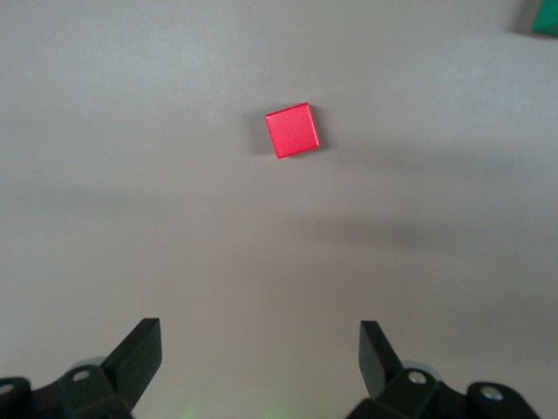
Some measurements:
1. Do you know how wide the red cube at column 292, row 130 is?
a. 5 centimeters
b. 3 centimeters
c. 21 centimeters
d. 10 centimeters
a
2. How far into the scene is the green cube at column 545, row 17, counting from the camera?
a. 77 centimeters
b. 36 centimeters
b
